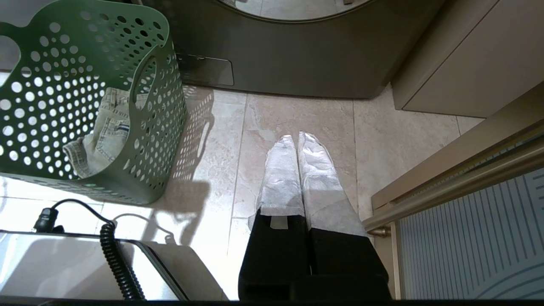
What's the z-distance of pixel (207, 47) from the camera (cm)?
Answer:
Around 68 centimetres.
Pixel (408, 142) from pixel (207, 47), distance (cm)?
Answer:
About 62 centimetres, straight-line.
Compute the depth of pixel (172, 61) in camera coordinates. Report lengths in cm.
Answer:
Depth: 58 centimetres.
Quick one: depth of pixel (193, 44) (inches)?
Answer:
Looks like 26 inches.
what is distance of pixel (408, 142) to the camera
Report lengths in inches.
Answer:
I'd say 32 inches.
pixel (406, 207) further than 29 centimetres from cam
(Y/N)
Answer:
Y
